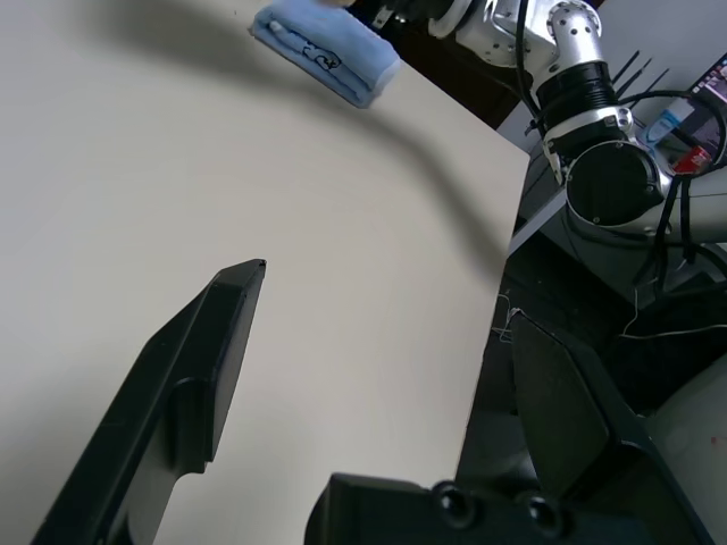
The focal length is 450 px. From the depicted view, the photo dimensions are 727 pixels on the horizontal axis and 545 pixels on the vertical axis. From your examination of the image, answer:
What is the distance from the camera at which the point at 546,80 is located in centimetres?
41.2

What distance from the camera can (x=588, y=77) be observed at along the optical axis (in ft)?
1.284
